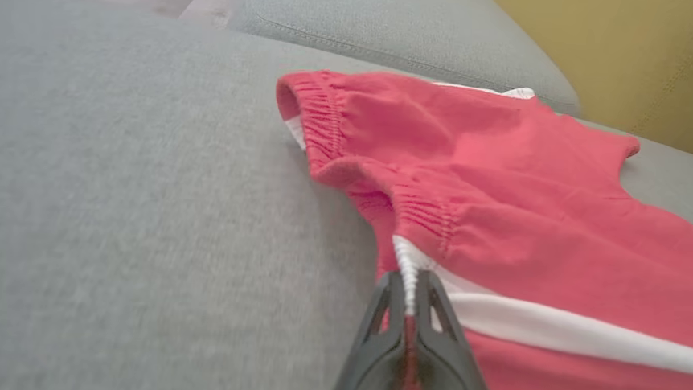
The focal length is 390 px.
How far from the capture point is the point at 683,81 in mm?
526

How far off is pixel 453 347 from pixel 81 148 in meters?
0.20

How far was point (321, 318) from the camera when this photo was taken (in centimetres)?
15.5

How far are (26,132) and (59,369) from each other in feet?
0.43

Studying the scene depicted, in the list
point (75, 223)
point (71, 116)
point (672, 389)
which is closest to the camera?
point (672, 389)

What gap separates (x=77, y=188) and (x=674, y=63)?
713 mm

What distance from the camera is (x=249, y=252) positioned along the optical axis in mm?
173

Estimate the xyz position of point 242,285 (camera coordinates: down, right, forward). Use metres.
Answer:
(0.036, -0.041, 0.160)

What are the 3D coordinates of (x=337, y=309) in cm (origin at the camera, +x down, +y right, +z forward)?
(4.7, -0.4, 15.9)

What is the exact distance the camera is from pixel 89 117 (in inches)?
8.84

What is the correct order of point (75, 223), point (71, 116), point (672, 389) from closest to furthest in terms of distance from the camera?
point (672, 389), point (75, 223), point (71, 116)

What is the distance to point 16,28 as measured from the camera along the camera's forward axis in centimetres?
29.5

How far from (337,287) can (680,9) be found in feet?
2.22

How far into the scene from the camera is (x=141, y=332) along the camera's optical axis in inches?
5.52

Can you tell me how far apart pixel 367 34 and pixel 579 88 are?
16.76 inches

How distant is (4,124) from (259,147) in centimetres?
11.6

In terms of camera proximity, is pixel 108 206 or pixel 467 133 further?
pixel 467 133

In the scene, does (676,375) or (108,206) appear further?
(108,206)

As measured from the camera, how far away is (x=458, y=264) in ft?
0.44

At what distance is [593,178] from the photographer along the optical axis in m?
0.24

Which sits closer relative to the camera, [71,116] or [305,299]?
[305,299]

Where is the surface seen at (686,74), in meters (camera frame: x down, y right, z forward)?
(-0.181, 0.493, 0.521)

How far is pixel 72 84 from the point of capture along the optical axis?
0.813 ft
